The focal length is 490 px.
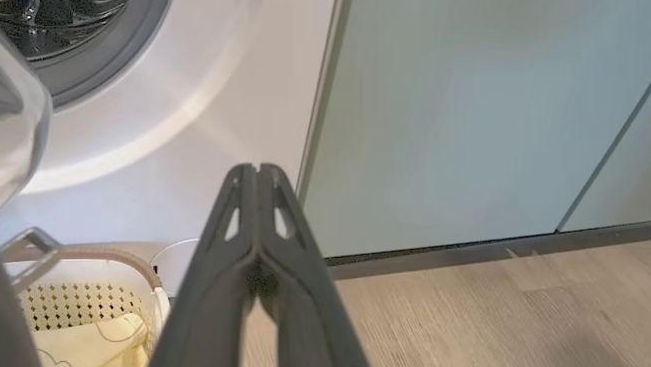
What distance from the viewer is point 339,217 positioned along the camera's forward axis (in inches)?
23.99

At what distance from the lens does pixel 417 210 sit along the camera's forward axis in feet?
2.120

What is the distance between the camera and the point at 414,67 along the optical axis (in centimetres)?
48.0

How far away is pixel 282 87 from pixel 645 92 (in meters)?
0.454

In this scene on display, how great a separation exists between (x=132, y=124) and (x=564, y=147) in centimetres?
51.7

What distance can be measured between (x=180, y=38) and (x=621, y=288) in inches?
31.28

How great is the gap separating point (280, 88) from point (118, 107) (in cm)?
15.1

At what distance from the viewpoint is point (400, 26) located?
0.440m

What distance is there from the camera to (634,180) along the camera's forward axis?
0.758 metres

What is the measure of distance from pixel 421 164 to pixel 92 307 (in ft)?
1.308

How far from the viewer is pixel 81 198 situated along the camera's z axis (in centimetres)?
47.1

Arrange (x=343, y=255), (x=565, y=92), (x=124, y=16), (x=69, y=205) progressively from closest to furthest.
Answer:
(x=124, y=16) → (x=69, y=205) → (x=565, y=92) → (x=343, y=255)

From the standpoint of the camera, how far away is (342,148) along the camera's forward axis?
52.9cm

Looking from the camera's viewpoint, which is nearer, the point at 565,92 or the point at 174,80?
the point at 174,80

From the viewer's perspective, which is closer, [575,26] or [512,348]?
[575,26]

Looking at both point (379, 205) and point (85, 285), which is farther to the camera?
point (379, 205)

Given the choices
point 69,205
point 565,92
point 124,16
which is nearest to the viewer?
point 124,16

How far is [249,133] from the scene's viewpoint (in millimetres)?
475

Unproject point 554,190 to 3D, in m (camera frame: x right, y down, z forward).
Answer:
(0.304, 0.007, 0.710)

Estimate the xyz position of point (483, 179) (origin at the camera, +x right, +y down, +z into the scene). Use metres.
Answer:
(0.192, -0.006, 0.644)

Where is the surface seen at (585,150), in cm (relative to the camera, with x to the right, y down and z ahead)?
(32.7, -4.3, 66.7)

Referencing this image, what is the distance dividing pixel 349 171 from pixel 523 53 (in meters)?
0.217

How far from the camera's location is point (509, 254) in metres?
0.859
